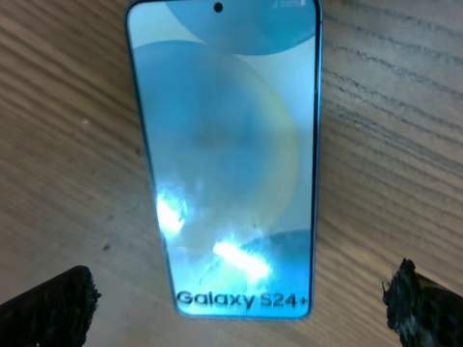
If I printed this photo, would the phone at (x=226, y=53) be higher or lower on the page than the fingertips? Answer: higher
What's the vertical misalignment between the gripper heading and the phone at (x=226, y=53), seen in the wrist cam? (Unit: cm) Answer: up: 6.1 cm
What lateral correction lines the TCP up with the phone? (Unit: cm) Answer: left: 0.8 cm
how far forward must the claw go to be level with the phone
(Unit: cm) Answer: 5.8 cm
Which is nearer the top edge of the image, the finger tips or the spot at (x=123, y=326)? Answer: the finger tips
